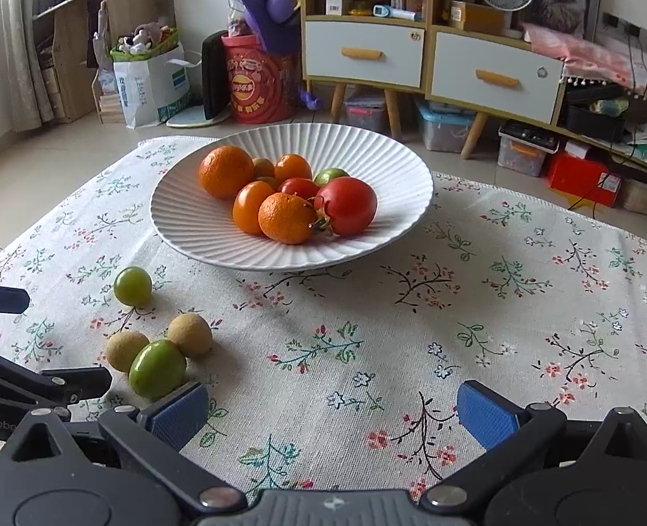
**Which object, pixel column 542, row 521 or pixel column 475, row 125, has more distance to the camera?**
Pixel column 475, row 125

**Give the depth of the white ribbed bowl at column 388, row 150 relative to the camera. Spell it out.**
Thirty-one centimetres

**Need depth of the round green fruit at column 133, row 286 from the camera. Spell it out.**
Twenty-three centimetres

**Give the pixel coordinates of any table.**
column 569, row 306

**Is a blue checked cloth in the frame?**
No

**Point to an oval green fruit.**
column 157, row 369

